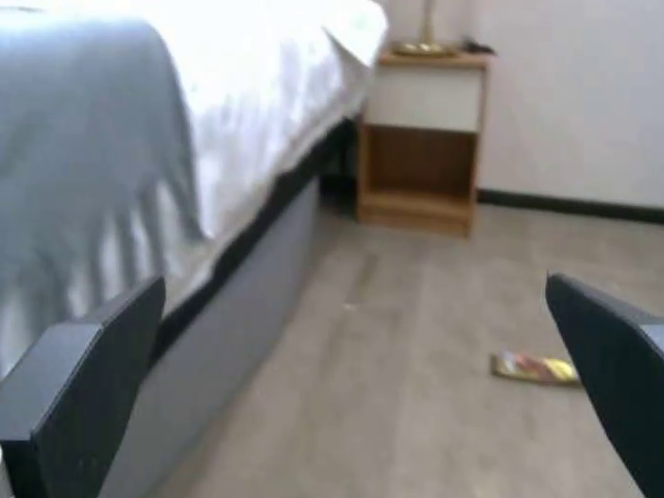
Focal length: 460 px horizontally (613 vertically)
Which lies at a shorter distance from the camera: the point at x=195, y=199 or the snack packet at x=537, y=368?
the point at x=195, y=199
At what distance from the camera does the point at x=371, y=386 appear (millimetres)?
979 millimeters
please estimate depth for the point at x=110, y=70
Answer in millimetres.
499 millimeters
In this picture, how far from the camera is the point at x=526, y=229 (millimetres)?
1679 millimeters
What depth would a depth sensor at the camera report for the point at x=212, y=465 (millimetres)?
793 millimeters
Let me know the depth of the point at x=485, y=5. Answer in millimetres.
1704 millimeters
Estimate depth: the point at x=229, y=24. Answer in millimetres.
791 millimeters
